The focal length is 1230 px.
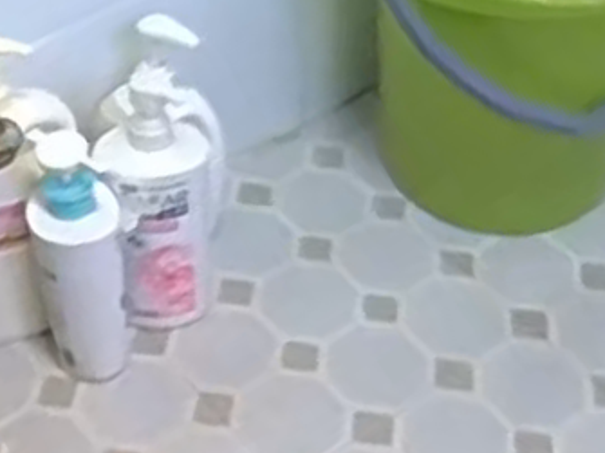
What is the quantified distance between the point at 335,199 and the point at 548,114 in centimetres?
26.4

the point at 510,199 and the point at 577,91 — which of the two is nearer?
the point at 577,91

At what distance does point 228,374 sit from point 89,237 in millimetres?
210

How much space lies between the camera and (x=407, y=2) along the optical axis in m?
1.045

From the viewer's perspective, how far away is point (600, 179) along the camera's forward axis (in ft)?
4.097

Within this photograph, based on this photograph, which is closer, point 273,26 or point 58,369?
point 58,369

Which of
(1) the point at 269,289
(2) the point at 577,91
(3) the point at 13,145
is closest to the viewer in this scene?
(3) the point at 13,145

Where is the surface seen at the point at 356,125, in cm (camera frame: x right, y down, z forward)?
(5.7, -10.7, 130.5)

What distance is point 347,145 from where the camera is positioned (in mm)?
1303

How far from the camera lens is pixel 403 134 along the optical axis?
1280 mm

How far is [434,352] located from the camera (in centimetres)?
112.9

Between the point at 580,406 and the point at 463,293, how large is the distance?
0.157m

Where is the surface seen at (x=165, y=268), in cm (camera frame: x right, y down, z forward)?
(-12.0, 3.6, 107.6)

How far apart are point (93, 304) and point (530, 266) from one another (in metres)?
0.439

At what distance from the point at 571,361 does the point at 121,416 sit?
0.406 metres

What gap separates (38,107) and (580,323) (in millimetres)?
534

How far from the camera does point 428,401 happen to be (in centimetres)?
108.9

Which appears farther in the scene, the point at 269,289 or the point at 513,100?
the point at 269,289

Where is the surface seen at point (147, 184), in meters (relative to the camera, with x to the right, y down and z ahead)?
(-0.128, -0.034, 1.007)

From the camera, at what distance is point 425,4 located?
3.412ft

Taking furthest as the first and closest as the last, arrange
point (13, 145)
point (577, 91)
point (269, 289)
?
point (269, 289)
point (577, 91)
point (13, 145)

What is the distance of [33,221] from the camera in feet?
3.155

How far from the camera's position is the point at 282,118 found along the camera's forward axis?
1.308m
